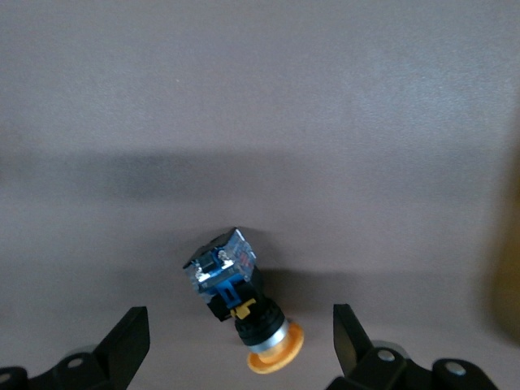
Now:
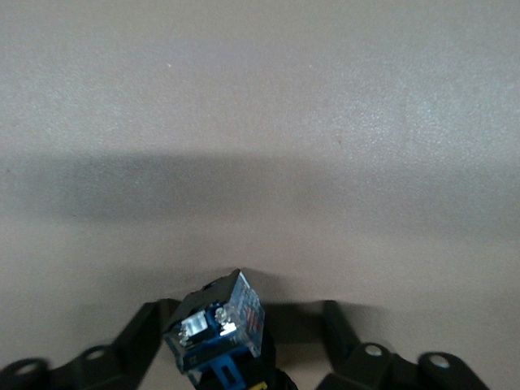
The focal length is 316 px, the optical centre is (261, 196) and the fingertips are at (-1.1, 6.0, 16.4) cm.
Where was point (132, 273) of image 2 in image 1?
[158, 233]
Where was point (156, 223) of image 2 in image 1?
[174, 197]
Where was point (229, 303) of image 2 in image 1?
[227, 245]
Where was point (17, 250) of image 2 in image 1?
[75, 221]
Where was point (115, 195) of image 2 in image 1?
[143, 177]
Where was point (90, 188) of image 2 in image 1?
[125, 173]
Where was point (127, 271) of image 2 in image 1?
[154, 232]
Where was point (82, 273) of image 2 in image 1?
[122, 235]
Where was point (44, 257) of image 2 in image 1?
[94, 225]
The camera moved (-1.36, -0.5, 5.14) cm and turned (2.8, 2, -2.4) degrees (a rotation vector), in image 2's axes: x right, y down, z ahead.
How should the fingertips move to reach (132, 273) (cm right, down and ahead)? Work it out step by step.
Same point in image 1: (158, 233)
Lens distortion: small
With the camera's turn undone = (158, 233) rotated by (-2.8, -2, 2.4) degrees = (143, 245)
Disparity in y = 245 - 273 = -28 px
Pixels from centre = 245 - 196 = 49 px
Depth = (focal length * move down - pixels from centre * move ahead) / disparity = (316 * (-0.5) - 49 * 5.14) / (-28) = (-158 - 251.86) / (-28) = -409.86 / (-28) = 14.6 cm
Right of the camera = (x - centre x) * depth / focal length = (132 - 261) * 14.6 / 316 = -6.0 cm
Down from the camera = (y - centre y) * depth / focal length = (273 - 196) * 14.6 / 316 = 3.6 cm
From the fingertips = (right, down, depth) - fingertips = (-6.0, 3.6, 14.6) - (-1.1, 6.0, 16.4) = (-4.9, -2.4, -1.8) cm
Would closing now pinch that exact spot? no
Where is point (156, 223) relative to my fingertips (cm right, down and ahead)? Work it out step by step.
Same point in image 1: (174, 197)
Lens distortion: small, but the point shifts too little to triangulate reliably
Depth: about 14.5 cm
Right of the camera = (x - centre x) * depth / focal length = (156 - 261) * 14.5 / 316 = -4.8 cm
Down from the camera = (y - centre y) * depth / focal length = (223 - 196) * 14.5 / 316 = 1.2 cm
From the fingertips = (right, down, depth) - fingertips = (-4.8, 1.2, 14.5) - (-1.1, 6.0, 16.4) = (-3.7, -4.8, -1.9) cm
Would closing now pinch that exact spot? no
